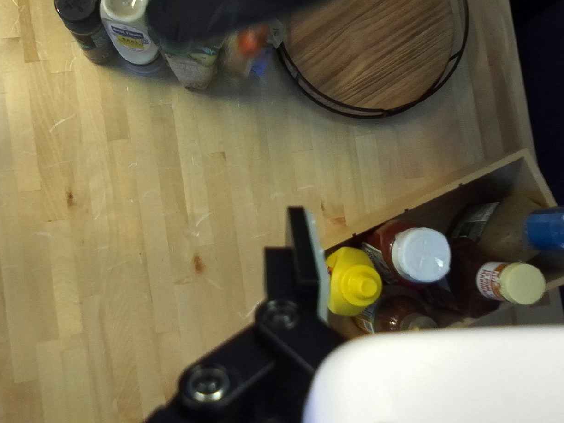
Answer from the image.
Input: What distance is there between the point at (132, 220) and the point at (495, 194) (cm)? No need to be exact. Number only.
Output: 43
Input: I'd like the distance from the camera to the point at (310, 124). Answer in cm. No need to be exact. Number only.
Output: 62
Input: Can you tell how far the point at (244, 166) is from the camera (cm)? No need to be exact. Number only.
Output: 61
